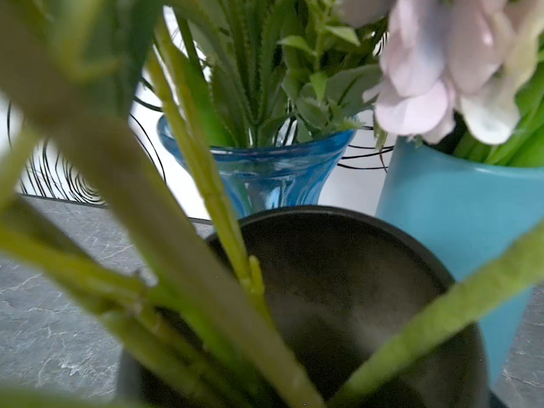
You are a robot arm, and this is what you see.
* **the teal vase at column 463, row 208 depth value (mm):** 112
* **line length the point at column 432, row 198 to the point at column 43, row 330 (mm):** 389
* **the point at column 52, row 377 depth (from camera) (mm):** 292
